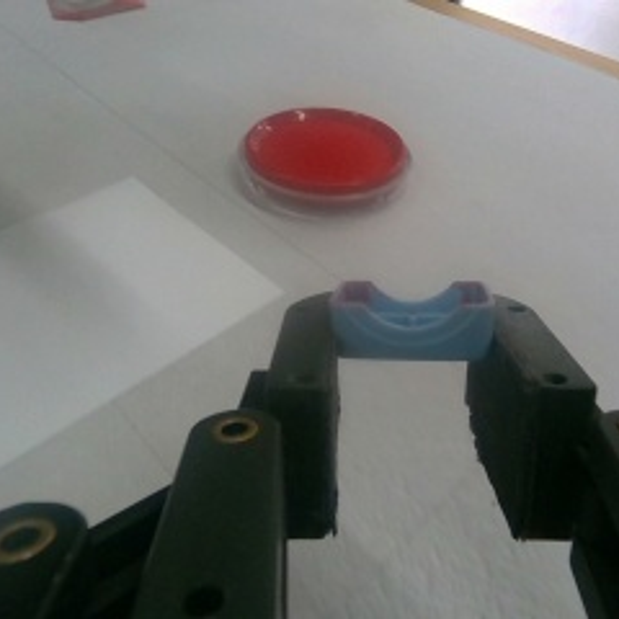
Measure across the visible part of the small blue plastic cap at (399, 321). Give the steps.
Physical size ≈ 2.3 cm
Opposite edges: (331, 321), (493, 321)
Size in the image = 493 − 331 = 162 px
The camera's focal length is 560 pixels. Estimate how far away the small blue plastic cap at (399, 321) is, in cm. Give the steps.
Distance = focal length × physical size / size in the image = 560 × 2.3 / 162 = 8.0 cm
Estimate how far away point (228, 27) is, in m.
0.40
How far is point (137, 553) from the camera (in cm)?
6.7
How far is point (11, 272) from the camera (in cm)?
20.5
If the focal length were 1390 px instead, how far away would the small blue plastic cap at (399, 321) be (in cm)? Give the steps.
Distance = focal length × physical size / size in the image = 1390 × 2.3 / 162 = 19.7 cm
